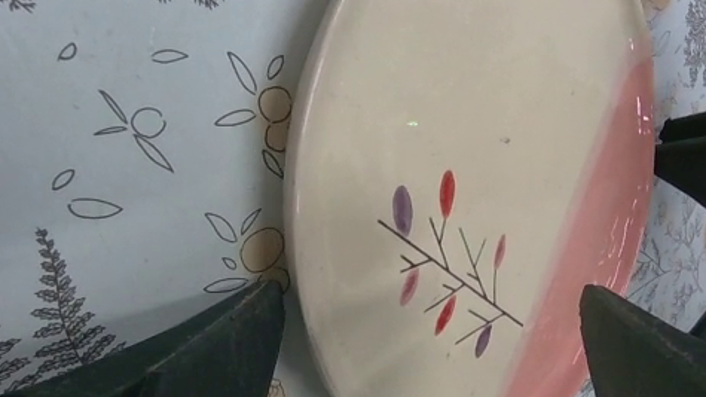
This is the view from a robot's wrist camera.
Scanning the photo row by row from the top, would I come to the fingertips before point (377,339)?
yes
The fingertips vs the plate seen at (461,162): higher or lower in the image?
lower
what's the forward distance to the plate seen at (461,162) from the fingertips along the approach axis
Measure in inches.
2.4 in
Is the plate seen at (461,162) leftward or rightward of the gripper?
right
